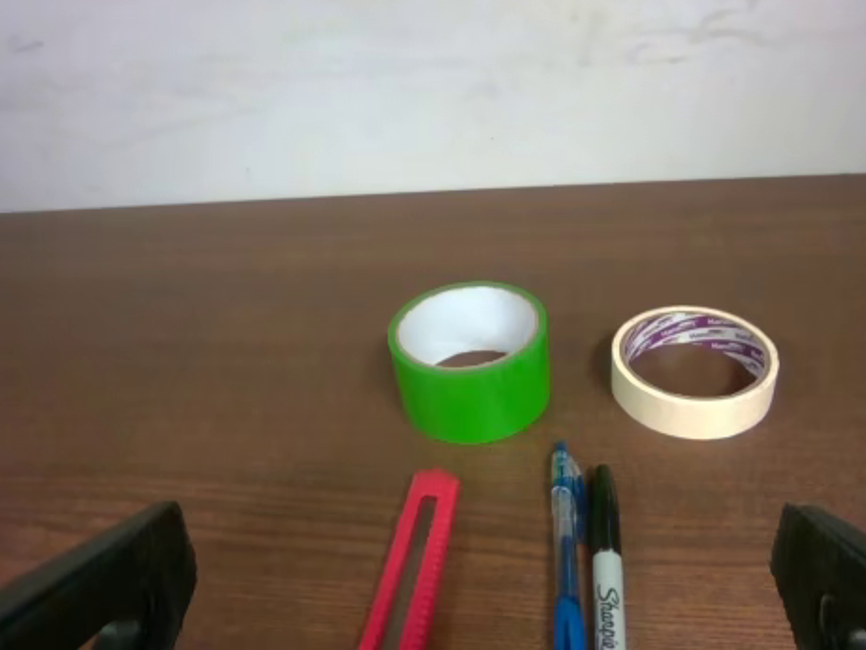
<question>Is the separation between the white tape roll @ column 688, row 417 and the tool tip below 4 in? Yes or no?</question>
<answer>No</answer>
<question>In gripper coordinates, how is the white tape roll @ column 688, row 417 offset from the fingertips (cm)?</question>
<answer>right by 10.3, down by 11.3, forward by 19.6</answer>
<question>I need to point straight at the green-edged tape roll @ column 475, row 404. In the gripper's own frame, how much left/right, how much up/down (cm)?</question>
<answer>left by 0.8, down by 10.8</answer>
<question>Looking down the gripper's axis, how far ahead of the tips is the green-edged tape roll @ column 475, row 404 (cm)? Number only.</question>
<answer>20.1</answer>
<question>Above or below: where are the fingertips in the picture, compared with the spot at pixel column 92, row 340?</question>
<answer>Below</answer>
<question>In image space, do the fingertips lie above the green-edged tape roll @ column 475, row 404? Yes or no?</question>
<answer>No</answer>
